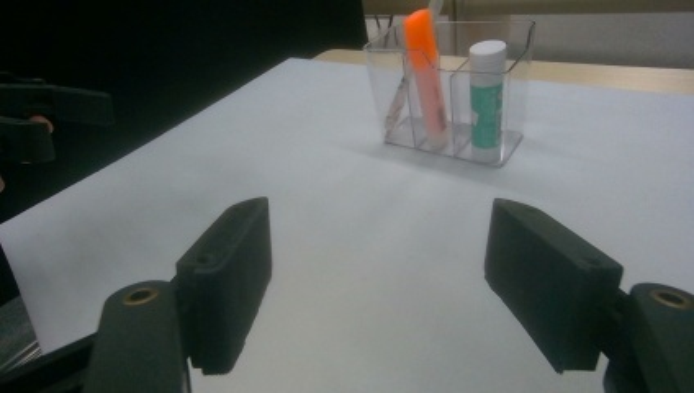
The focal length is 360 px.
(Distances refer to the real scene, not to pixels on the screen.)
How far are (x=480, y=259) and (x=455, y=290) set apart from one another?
0.03 metres

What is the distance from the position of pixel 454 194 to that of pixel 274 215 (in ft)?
0.53

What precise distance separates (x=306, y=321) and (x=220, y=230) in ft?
0.57

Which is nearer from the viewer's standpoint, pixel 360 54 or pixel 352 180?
pixel 352 180

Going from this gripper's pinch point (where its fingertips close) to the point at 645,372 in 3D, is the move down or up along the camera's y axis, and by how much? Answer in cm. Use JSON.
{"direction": "down", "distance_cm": 1.8}

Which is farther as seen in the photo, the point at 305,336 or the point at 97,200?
the point at 97,200

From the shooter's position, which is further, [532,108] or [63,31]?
[63,31]

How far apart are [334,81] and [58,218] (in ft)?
1.29

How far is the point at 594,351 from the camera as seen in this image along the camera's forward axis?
0.222 feet

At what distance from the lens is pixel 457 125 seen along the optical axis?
0.30 metres

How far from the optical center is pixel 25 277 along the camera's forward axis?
0.34m

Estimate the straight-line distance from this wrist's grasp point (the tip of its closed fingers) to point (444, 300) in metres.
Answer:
0.14

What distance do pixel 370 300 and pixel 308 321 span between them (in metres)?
0.04

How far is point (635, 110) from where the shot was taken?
1.053ft

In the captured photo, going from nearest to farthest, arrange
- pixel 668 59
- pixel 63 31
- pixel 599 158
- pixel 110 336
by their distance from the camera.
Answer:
pixel 110 336
pixel 599 158
pixel 63 31
pixel 668 59

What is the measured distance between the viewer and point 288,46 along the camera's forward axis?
1160 mm

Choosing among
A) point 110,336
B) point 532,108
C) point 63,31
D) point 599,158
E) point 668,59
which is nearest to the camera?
point 110,336

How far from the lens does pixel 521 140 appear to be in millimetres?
324

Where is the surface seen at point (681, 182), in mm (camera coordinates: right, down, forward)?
(238, -10, 251)

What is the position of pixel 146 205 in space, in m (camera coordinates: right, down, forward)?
(-0.220, 0.010, 0.389)

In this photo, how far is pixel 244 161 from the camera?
0.41m

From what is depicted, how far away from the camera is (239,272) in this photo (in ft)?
0.24

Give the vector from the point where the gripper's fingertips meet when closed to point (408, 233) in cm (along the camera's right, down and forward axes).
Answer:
(3.9, 2.2, 16.2)

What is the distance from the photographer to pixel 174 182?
0.41 metres

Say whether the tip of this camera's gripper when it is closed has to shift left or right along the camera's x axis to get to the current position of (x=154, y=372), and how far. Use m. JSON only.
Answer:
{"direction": "left", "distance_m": 0.034}

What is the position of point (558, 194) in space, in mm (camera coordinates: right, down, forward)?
(162, -2, 269)

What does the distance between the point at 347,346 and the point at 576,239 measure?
0.17m
